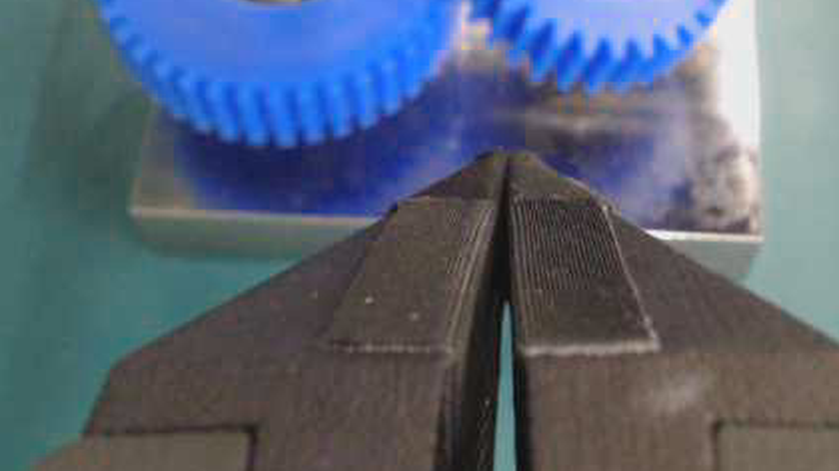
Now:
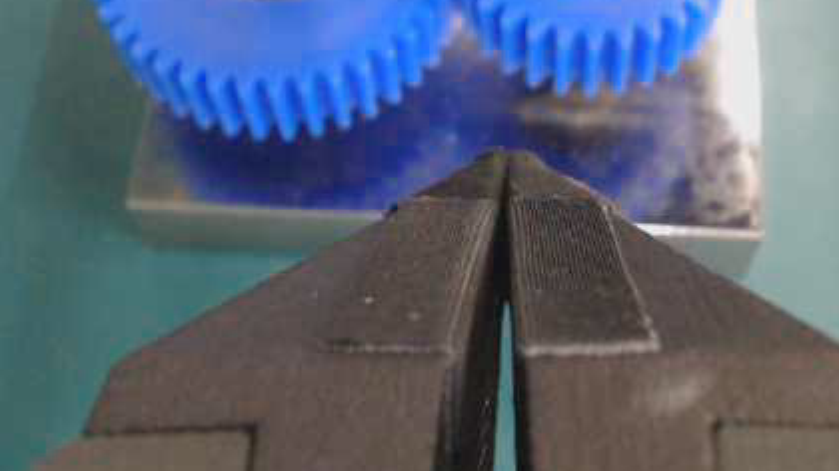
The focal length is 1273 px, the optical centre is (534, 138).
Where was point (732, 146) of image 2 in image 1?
[731, 150]
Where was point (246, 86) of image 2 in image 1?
[248, 92]
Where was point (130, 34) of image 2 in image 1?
[132, 36]
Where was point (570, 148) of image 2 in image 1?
[571, 152]
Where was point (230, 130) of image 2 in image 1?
[231, 135]
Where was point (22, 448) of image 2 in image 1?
[26, 451]
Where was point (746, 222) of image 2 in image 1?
[745, 227]
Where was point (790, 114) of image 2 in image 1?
[789, 118]
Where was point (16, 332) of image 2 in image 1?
[20, 336]
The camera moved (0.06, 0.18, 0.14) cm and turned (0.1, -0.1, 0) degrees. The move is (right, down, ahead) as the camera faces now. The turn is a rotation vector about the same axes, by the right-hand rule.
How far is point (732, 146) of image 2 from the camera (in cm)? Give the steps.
In image 1: (731, 150)
Lens distortion: small
Without the rotation = (731, 150) rotated by (-0.1, 0.1, 0) degrees = (733, 152)
Shift in y = 152 - 146 = 6 px, too small to triangulate
Depth ≈ 28.3 cm
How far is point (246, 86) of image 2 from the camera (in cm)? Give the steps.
In image 1: (248, 92)
Lens distortion: small
Without the rotation = (248, 92) rotated by (-0.1, 0.1, 0) degrees = (250, 94)
Shift in y = 94 - 86 = 8 px, too small to triangulate
Depth ≈ 24.0 cm
